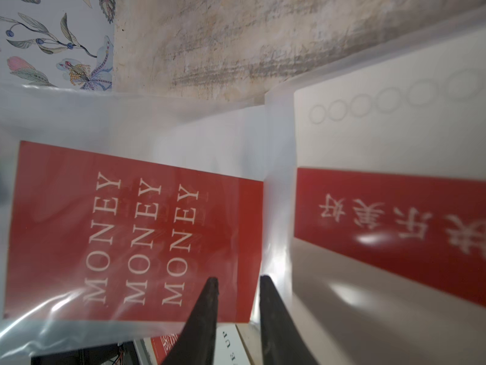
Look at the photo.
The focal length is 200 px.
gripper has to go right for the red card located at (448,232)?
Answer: yes
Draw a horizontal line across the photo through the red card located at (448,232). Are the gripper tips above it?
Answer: no
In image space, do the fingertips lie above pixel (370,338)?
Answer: yes
